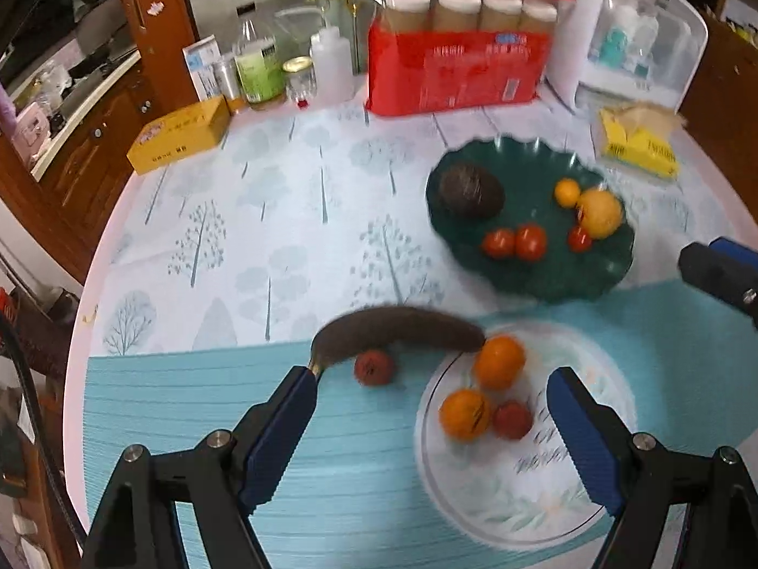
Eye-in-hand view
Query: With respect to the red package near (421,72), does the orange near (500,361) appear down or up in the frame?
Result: Down
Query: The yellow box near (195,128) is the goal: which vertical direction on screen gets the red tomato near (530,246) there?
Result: Up
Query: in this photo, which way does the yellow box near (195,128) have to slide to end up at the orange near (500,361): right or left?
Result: Right
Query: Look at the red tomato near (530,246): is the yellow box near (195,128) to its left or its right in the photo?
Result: Left
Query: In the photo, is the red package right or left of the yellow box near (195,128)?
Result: Right
